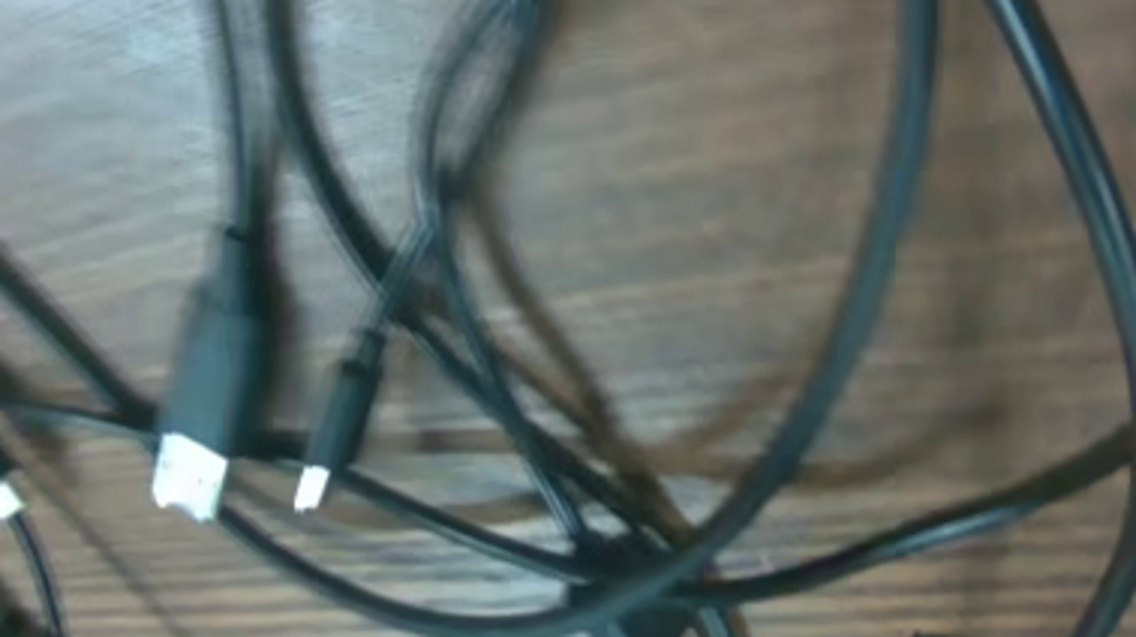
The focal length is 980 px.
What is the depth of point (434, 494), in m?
0.158
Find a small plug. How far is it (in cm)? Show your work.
Position in the image: (220, 371)
Edges: (176, 364), (266, 388)
Apparent size = √((266 - 176)² + (388 - 364)²) = 93 px
Actual size ≈ 1.5 cm
Depth = focal length · actual size / apparent size = 980 · 1.5 / 93 = 15.8 cm
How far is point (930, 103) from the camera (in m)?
0.108
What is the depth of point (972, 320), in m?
0.115
